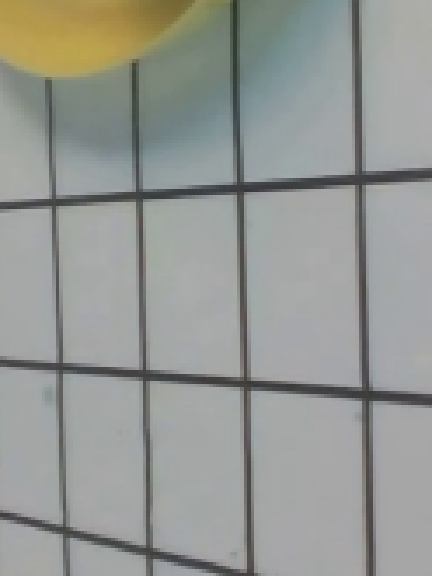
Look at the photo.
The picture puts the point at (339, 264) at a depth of 28.5 cm.
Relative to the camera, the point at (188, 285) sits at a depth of 32.4 cm.
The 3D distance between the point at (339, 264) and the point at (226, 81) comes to 5.6 cm.
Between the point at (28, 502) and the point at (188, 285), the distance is 10.2 cm.
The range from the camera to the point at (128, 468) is 34.7 cm.
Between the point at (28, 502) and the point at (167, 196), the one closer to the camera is the point at (167, 196).
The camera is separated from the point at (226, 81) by 30.9 cm.
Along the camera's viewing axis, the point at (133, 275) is 34.2 cm out.
